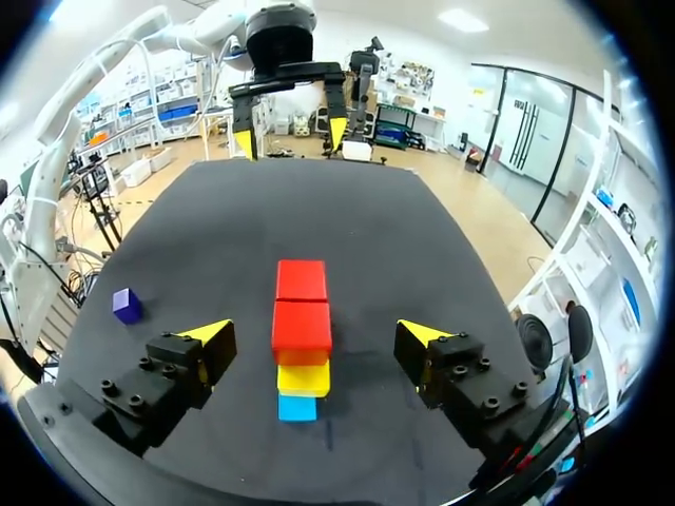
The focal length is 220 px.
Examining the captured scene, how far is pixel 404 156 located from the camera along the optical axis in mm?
3226

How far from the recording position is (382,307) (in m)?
0.261

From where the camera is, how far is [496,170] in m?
2.976

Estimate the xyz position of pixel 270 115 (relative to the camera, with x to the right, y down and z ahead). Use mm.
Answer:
(-928, -2291, 3339)

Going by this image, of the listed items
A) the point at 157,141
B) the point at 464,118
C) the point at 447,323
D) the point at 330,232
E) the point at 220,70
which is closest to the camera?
the point at 447,323

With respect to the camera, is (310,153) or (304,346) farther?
(310,153)

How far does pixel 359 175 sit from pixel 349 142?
6.476ft

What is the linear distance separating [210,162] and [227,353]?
0.620 metres

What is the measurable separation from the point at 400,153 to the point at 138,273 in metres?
3.810

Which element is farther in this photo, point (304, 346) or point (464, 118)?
point (464, 118)

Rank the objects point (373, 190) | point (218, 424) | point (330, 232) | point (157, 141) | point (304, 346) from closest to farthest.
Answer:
point (304, 346), point (218, 424), point (330, 232), point (373, 190), point (157, 141)

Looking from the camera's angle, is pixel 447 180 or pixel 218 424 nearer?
pixel 218 424

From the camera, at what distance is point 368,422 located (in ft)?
0.516

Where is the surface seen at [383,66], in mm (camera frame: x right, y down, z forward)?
(1090, -3283, 2981)

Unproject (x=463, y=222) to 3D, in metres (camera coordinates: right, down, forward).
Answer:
(1.398, -0.234, 1.910)

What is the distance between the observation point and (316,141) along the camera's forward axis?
3283 mm

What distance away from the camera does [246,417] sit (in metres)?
0.150

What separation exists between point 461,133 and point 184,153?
534.7cm

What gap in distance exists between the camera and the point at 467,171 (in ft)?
10.772

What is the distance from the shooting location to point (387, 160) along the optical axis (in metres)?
2.967

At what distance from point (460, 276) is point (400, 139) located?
4.036 metres

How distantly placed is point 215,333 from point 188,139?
4.643m

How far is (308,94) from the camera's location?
3.252 meters
